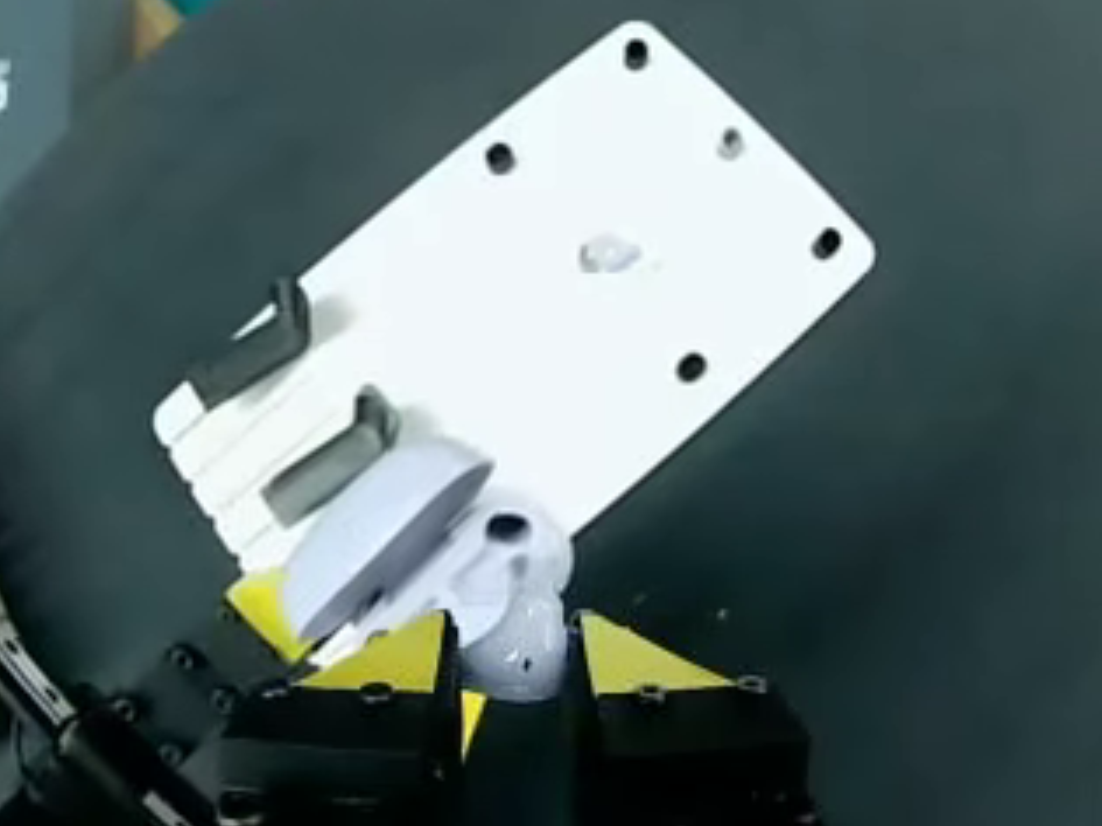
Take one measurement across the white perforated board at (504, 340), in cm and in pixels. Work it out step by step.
Physical span ≈ 15.7 cm
Opposite edges: (389, 206), (628, 485)
Apparent span = sqrt((628 - 389)^2 + (485 - 206)^2) = 367 px
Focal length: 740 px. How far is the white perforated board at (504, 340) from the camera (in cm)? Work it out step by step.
Distance from the camera = focal length * physical span / apparent span = 740 * 15.7 / 367 = 31.7 cm
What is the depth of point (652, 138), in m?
0.31
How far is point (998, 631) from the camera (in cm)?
26.0
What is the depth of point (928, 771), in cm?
25.1
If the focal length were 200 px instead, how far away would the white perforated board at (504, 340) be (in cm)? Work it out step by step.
Distance from the camera = focal length * physical span / apparent span = 200 * 15.7 / 367 = 8.6 cm
